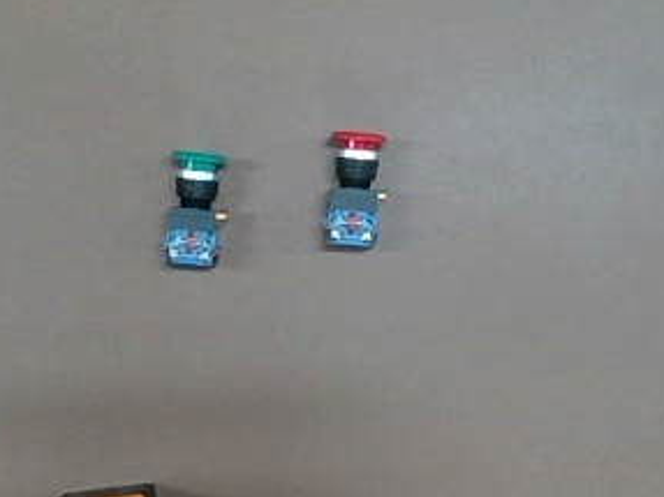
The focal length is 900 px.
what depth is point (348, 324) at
64.2 cm.

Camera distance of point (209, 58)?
64.3 cm.

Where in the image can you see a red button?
(357, 188)

